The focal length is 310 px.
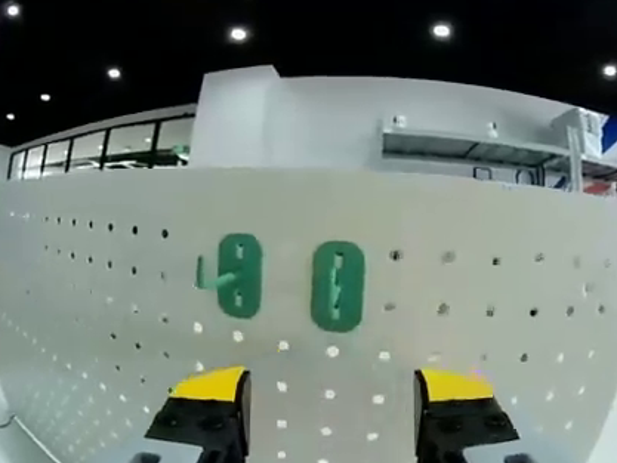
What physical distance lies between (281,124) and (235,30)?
0.961 metres

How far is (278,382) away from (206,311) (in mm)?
56

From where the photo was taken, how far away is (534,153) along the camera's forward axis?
1.834 meters

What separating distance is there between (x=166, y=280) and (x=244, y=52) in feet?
10.203

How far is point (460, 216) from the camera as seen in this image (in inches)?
5.36

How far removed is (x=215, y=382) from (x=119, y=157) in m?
4.618

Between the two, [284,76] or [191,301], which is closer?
[191,301]

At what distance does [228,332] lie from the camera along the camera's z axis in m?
0.162

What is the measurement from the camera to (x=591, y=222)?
0.388 feet

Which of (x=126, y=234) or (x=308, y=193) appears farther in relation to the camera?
(x=126, y=234)

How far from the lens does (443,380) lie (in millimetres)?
89

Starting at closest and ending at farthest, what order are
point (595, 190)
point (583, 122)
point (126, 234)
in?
point (126, 234)
point (583, 122)
point (595, 190)

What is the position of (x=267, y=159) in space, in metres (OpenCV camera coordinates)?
(-0.359, -0.619, 2.617)

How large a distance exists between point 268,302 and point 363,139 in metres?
2.561

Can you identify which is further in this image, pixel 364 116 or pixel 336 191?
pixel 364 116

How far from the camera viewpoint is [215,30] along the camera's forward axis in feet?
7.898

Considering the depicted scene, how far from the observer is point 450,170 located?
240.2cm

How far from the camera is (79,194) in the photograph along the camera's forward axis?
19.3cm

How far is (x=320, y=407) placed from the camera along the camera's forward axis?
15.0 centimetres

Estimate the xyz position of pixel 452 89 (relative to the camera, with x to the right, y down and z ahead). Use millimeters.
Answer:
(1279, -1291, 2403)

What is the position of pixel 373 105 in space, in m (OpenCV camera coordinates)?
(0.556, -1.100, 2.532)

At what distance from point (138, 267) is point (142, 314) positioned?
0.030 m

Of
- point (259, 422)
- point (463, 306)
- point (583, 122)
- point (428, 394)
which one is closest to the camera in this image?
point (428, 394)
